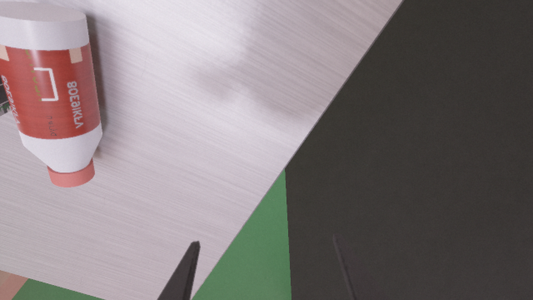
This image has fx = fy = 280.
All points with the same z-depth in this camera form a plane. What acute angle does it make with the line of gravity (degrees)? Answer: 58
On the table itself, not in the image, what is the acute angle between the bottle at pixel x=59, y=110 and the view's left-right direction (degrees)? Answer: 79
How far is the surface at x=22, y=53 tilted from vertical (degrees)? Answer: 79
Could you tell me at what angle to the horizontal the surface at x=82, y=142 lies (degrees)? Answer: 58
